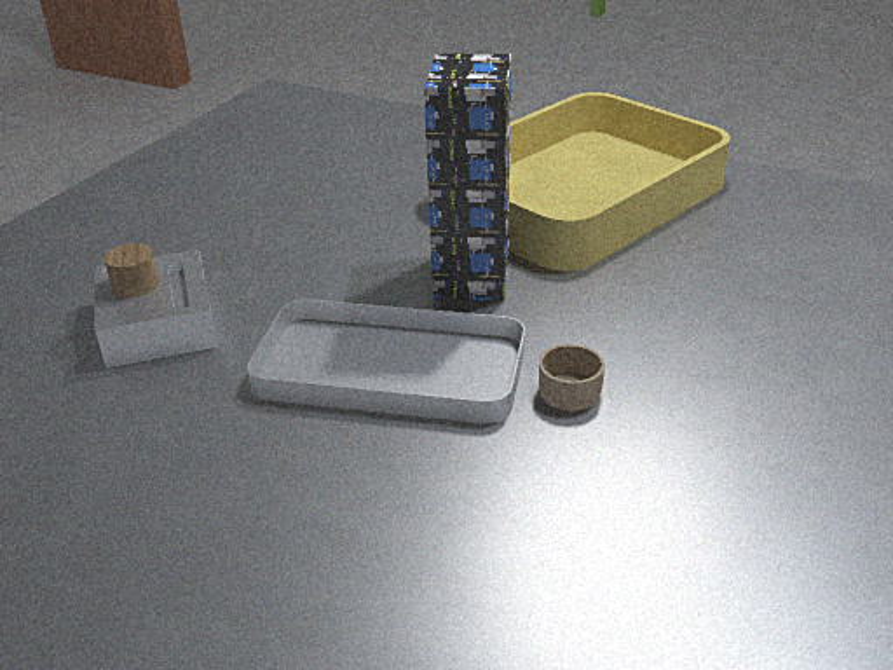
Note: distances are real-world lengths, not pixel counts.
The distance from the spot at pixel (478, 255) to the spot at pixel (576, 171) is 0.311 metres.
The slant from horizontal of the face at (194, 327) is 90°.
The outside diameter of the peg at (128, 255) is 0.046 metres.
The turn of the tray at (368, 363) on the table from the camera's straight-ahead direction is 78°.
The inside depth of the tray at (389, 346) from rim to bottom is 0.022 metres.
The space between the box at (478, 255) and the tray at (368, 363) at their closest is 0.055 metres.
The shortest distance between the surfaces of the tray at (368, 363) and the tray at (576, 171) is 0.136 metres.
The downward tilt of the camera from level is 35°.
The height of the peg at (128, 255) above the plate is 0.034 metres.
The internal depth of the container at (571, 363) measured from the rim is 0.028 metres.
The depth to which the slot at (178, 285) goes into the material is 0.007 metres.
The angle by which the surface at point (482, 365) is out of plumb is 90°.
